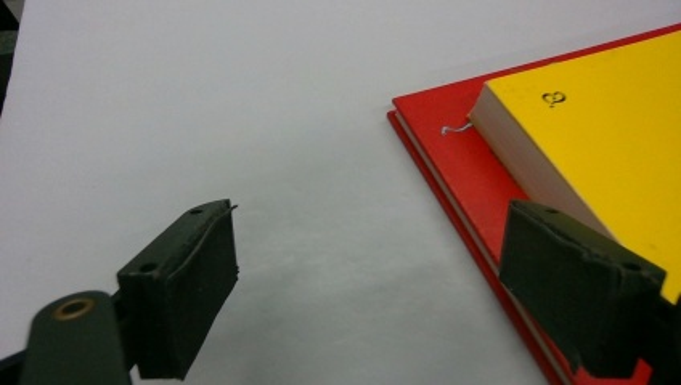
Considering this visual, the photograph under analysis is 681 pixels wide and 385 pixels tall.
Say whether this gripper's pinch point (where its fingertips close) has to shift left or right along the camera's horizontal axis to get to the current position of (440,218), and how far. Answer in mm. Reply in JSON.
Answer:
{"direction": "right", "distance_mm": 28}

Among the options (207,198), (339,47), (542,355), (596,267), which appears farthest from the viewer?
(339,47)

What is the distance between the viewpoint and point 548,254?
0.238ft

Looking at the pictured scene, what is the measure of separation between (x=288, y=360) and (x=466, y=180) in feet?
0.28

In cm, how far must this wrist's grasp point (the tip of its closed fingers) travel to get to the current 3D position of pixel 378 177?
3.2

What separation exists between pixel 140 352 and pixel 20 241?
0.10 meters

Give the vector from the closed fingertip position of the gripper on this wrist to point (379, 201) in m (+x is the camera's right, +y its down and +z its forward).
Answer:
(0.006, -0.004, 0.022)

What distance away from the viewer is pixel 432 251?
0.411 ft

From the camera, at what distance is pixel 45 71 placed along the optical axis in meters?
0.17

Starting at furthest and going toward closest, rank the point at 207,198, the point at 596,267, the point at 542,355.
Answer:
the point at 207,198
the point at 542,355
the point at 596,267

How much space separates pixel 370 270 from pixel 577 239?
67 mm

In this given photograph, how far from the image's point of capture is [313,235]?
12.8cm

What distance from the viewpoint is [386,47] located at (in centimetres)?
18.5

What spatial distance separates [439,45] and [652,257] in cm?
13.8

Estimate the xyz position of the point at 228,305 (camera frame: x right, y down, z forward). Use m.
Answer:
(-0.037, 0.037, 0.114)

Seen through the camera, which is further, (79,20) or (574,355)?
(79,20)

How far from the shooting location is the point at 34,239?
12.5 cm

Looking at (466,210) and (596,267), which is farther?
(466,210)

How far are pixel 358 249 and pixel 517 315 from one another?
0.182ft

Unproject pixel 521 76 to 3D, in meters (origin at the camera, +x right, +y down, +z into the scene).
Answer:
(0.067, -0.044, 0.129)

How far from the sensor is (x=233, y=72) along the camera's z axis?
0.17 meters

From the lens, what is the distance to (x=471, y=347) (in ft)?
0.36

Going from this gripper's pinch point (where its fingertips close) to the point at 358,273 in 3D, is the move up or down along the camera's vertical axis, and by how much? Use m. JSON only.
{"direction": "down", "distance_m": 0.020}

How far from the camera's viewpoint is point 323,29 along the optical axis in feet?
0.63

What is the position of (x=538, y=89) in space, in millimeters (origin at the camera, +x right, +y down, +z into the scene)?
(72, -38, 126)

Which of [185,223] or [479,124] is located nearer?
[185,223]
